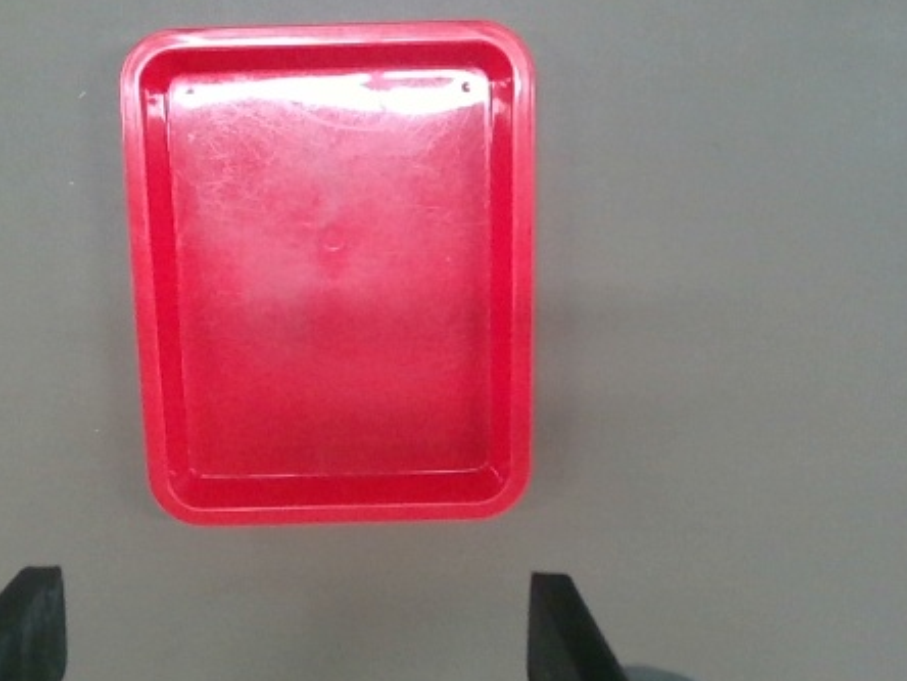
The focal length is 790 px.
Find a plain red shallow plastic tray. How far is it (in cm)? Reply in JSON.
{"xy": [331, 176], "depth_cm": 54.0}
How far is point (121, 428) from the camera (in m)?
0.57
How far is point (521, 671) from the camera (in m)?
0.60
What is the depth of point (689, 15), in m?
0.52
